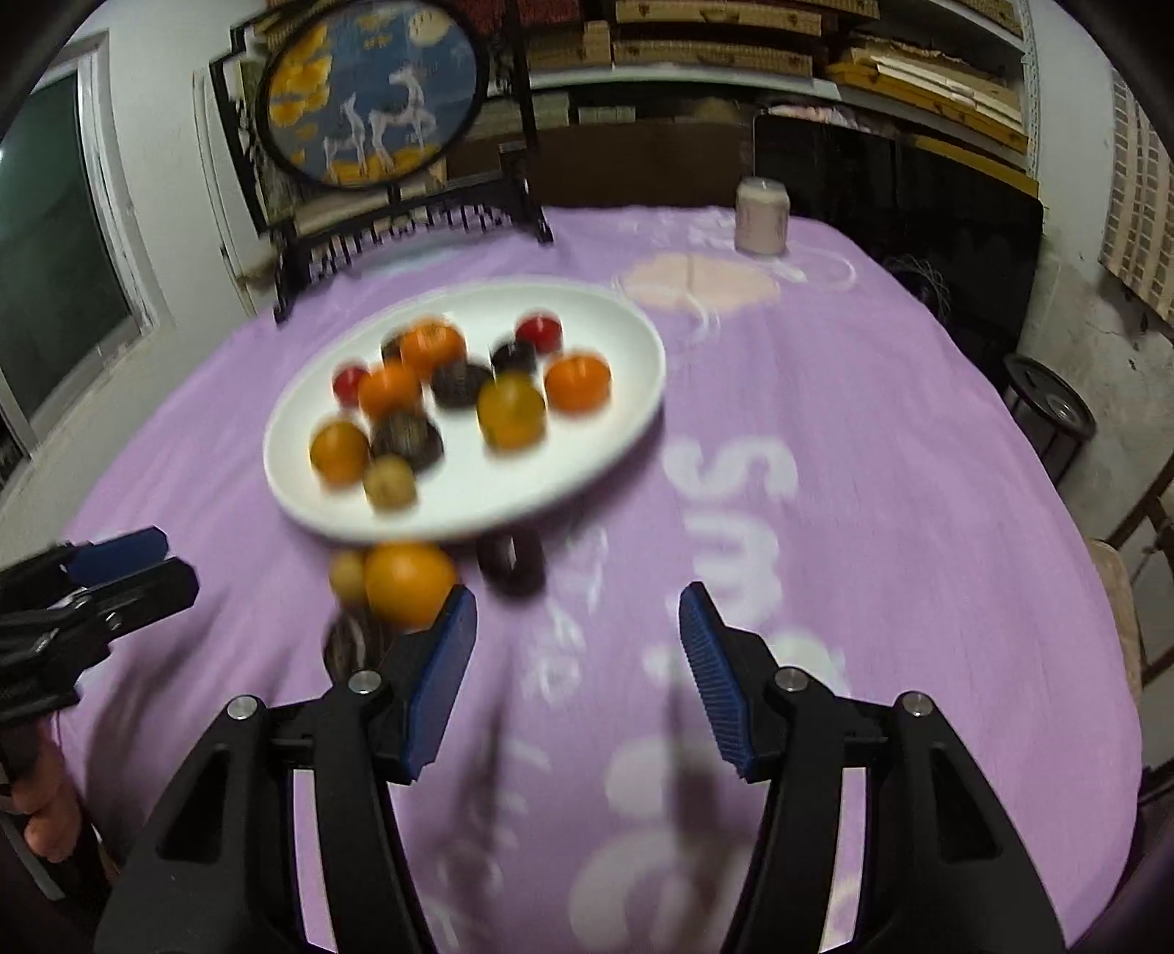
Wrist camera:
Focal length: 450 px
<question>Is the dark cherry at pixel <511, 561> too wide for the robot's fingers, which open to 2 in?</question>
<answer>No.</answer>
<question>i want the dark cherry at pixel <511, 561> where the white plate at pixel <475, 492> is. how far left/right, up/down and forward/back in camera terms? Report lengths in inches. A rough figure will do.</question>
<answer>left by 1, up by 1, forward by 2</answer>
